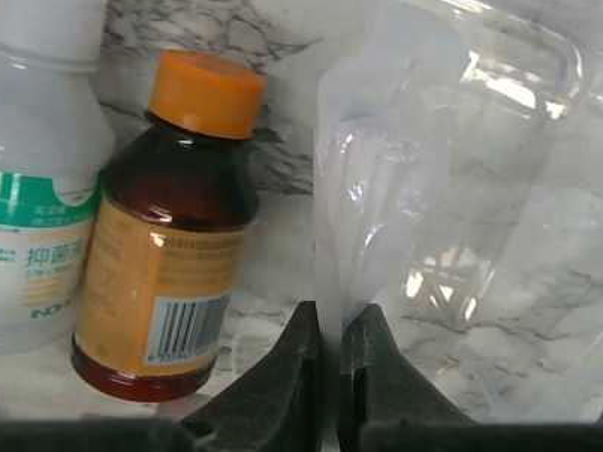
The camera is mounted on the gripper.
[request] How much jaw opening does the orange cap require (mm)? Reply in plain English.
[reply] The real width of the orange cap is roughly 28 millimetres.
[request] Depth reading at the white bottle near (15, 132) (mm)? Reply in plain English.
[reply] Relative to the camera, the white bottle near (15, 132) sits at a depth of 141 millimetres.
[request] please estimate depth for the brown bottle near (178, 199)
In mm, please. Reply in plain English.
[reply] The distance from the camera to the brown bottle near (178, 199) is 155 millimetres.
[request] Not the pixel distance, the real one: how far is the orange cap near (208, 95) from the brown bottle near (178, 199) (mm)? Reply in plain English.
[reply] The distance of the orange cap near (208, 95) from the brown bottle near (178, 199) is about 28 millimetres.
